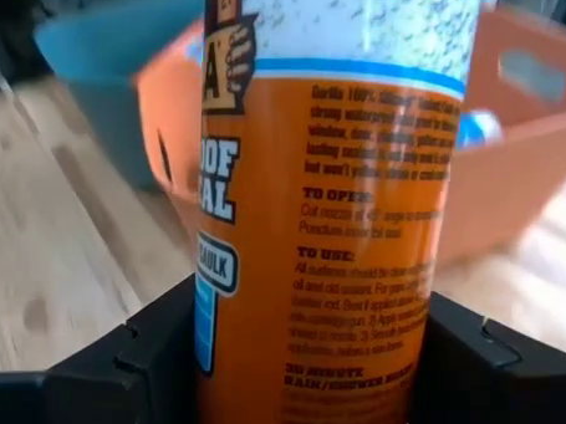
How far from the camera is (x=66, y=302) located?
29.3 cm

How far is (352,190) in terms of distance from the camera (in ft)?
0.20

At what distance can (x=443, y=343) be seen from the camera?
73mm

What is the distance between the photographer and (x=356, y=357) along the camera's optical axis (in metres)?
0.07

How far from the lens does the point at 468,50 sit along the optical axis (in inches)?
2.71

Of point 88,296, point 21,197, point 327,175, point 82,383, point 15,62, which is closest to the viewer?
point 82,383

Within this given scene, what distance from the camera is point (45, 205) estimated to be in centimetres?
38.5

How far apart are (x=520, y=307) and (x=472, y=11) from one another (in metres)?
0.26

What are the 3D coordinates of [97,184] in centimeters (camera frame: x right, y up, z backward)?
(-19.2, 2.8, -40.6)

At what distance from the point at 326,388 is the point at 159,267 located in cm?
27.1

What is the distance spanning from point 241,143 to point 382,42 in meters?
0.03

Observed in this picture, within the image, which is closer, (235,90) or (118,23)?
(235,90)

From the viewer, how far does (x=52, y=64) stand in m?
0.36

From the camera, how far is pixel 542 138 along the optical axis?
21.0cm

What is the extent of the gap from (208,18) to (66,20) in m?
0.41

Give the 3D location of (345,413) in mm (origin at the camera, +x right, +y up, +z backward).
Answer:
(10, -33, -67)

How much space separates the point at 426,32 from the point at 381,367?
5.3 centimetres

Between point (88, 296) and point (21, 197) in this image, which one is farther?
point (21, 197)

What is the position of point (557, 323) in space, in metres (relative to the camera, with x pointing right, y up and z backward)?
(0.172, -0.070, -0.263)

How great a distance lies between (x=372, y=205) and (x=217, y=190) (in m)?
0.03

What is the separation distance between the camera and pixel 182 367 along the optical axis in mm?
74

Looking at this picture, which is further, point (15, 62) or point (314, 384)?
point (15, 62)

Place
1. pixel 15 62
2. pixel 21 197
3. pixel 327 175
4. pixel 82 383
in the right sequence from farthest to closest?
1. pixel 15 62
2. pixel 21 197
3. pixel 327 175
4. pixel 82 383
